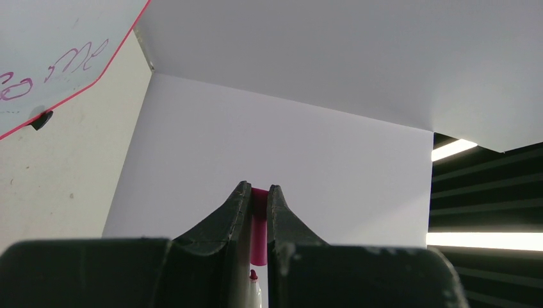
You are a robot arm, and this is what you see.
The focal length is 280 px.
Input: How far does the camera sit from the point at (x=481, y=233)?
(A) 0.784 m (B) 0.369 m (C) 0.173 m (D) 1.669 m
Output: D
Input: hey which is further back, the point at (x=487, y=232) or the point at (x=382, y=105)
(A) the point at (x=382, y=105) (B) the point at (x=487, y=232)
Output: B
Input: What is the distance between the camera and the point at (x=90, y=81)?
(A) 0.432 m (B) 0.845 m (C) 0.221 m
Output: A
